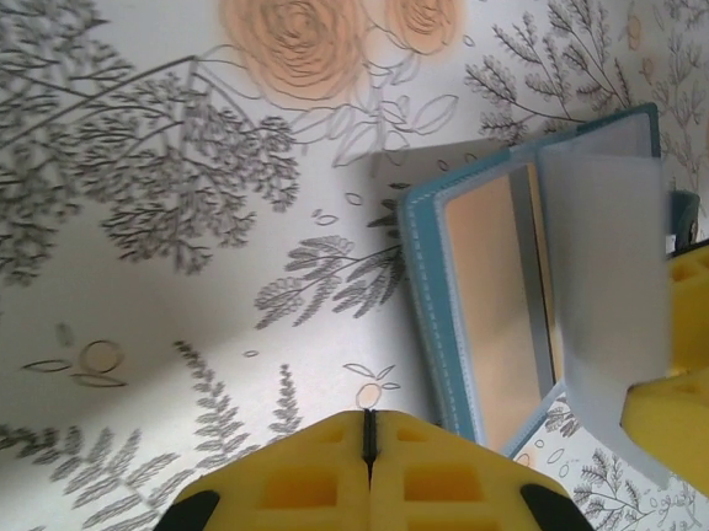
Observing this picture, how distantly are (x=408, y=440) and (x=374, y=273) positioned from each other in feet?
0.218

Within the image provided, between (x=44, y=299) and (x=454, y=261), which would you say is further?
(x=454, y=261)

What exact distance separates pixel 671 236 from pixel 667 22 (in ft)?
0.325

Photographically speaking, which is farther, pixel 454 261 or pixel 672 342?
pixel 672 342

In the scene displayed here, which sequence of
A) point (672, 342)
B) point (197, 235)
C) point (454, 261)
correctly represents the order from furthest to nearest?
point (672, 342)
point (454, 261)
point (197, 235)

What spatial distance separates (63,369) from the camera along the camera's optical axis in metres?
0.098

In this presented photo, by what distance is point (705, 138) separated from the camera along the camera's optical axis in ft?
0.819

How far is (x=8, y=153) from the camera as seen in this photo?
0.292ft

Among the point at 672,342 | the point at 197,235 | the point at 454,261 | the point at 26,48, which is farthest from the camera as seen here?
the point at 672,342

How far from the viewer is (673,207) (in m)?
0.216

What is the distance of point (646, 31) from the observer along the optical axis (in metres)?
0.206

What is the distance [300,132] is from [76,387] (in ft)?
0.252

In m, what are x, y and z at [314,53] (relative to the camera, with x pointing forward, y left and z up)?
(0.121, 0.010, 0.054)

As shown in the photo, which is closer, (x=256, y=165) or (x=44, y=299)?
(x=44, y=299)

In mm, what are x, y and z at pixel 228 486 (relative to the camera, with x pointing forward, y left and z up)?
(64, 17, -30)

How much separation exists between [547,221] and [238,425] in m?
0.120

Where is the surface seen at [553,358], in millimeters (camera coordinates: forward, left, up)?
(178, -74, -35)

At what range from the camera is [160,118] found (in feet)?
0.337

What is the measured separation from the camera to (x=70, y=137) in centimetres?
9.4

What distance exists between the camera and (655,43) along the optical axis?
212 millimetres

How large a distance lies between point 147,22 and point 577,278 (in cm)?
14.4

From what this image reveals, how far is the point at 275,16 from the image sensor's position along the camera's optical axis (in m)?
0.114

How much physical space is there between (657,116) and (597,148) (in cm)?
5.3
